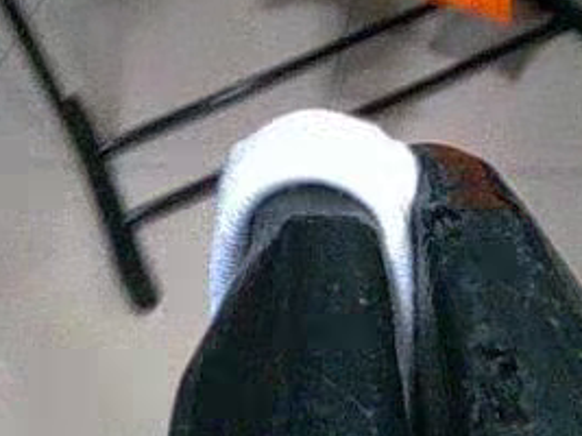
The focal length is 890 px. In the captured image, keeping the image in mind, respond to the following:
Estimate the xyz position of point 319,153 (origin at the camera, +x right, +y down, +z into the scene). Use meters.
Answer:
(0.003, -0.006, 0.082)

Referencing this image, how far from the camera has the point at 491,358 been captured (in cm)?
6.6

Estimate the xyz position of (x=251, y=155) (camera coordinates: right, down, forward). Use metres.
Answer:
(-0.004, -0.006, 0.088)

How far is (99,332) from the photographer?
3.201 feet

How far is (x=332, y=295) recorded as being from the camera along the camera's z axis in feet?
0.225

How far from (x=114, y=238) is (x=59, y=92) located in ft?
0.570

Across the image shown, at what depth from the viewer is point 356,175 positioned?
8.1 cm

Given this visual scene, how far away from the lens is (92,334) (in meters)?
0.976

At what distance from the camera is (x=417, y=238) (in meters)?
0.078

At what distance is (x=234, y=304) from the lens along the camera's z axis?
0.231 feet

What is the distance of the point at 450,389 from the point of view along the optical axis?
0.066m

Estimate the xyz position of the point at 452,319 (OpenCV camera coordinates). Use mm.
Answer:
(12, 8, 70)

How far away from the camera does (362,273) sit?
0.071 m
